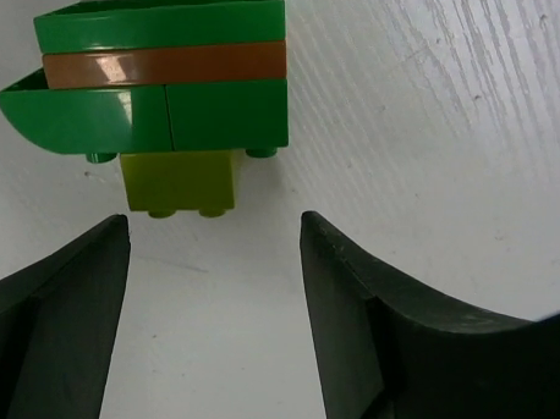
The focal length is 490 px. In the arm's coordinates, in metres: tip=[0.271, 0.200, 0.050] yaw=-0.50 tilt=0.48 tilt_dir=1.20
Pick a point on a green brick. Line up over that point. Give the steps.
Green brick: pixel (217, 115)
Spot straight below the gripper: (214, 223)
Offset right in the image ≈ 0.003 m
Offset up in the image ≈ 0.038 m
Image right, in the arm's axes = (cos(yaw), sin(yaw)) = (cos(-0.50), sin(-0.50)) = (0.878, -0.479)
Image up, in the arm's axes = (-sin(yaw), cos(yaw)) = (0.479, 0.878)
Move = offset right * image right + offset up * image up = 0.003 * (0.878, -0.479) + 0.038 * (0.479, 0.878) = (0.021, 0.032) m
Goal = tip + move = (0.271, 0.200) + (0.021, 0.032) = (0.292, 0.232) m
Length of the move = sqrt(0.021^2 + 0.032^2) = 0.038 m
Lined up before the move (within 0.02 m)? 0.038 >= 0.02, so no
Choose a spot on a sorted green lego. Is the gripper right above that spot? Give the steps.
Sorted green lego: pixel (237, 16)
Spot straight below the gripper: (214, 223)
Offset right in the image ≈ 0.009 m
Offset up in the image ≈ 0.063 m
Image right, in the arm's axes = (cos(yaw), sin(yaw)) = (cos(-0.50), sin(-0.50)) = (0.878, -0.479)
Image up, in the arm's axes = (-sin(yaw), cos(yaw)) = (0.479, 0.878)
Move = offset right * image right + offset up * image up = 0.009 * (0.878, -0.479) + 0.063 * (0.479, 0.878) = (0.038, 0.051) m
Goal = tip + move = (0.271, 0.200) + (0.038, 0.051) = (0.309, 0.251) m
Length of the move = sqrt(0.038^2 + 0.051^2) = 0.064 m
Lined up (within 0.02 m)? 0.064 >= 0.02, so no
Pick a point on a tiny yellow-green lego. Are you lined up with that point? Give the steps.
Tiny yellow-green lego: pixel (168, 182)
Spot straight below the gripper: (214, 223)
Offset right in the image ≈ -0.011 m
Offset up in the image ≈ 0.017 m
Image right, in the arm's axes = (cos(yaw), sin(yaw)) = (cos(-0.50), sin(-0.50)) = (0.878, -0.479)
Image up, in the arm's axes = (-sin(yaw), cos(yaw)) = (0.479, 0.878)
Move = offset right * image right + offset up * image up = -0.011 * (0.878, -0.479) + 0.017 * (0.479, 0.878) = (-0.002, 0.020) m
Goal = tip + move = (0.271, 0.200) + (-0.002, 0.020) = (0.269, 0.220) m
Length of the move = sqrt((-0.002)^2 + 0.020^2) = 0.02010 m
Lined up (within 0.02 m)? 0.02010 >= 0.02, so no
